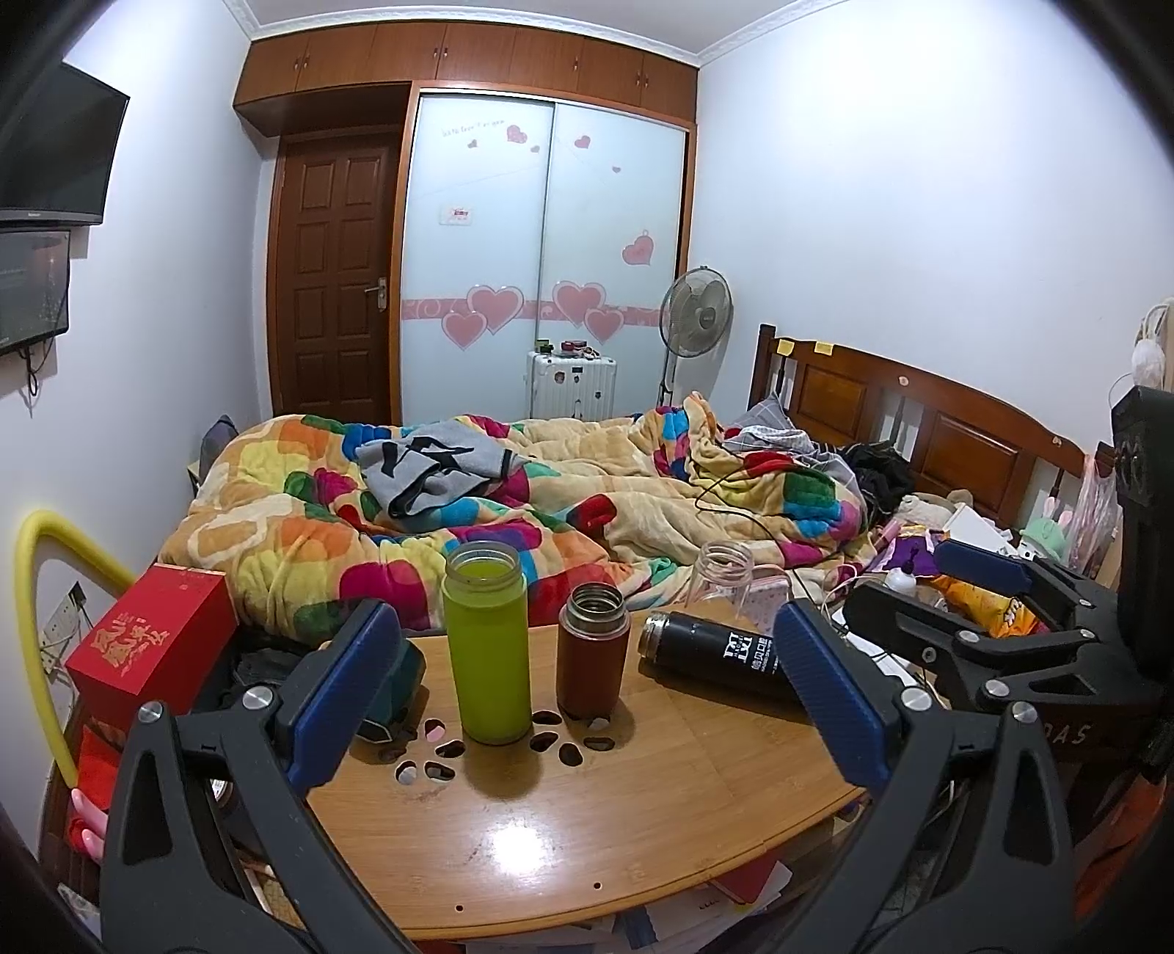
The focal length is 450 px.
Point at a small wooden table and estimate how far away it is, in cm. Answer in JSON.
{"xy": [588, 823], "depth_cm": 27.5}
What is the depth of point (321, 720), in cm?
7.0
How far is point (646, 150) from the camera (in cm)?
202.6
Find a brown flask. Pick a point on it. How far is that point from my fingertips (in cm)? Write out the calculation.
Where the fingertips would meet: pixel (587, 592), depth: about 13.1 cm
Brown flask: pixel (593, 650), depth: about 34.6 cm
Ahead = object depth - fingertip depth = 34.6 - 13.1 = 21.5 cm
Right of the fingertips: about 0.5 cm
Down from the fingertips: about 10.7 cm
Total distance = sqrt(ahead^2 + right^2 + down^2) = sqrt(21.5^2 + 0.5^2 + 10.7^2) = 24.0 cm
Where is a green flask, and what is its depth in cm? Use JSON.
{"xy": [489, 643], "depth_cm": 30.2}
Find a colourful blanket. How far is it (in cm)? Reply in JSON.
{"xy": [514, 507], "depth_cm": 86.6}
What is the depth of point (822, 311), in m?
1.479
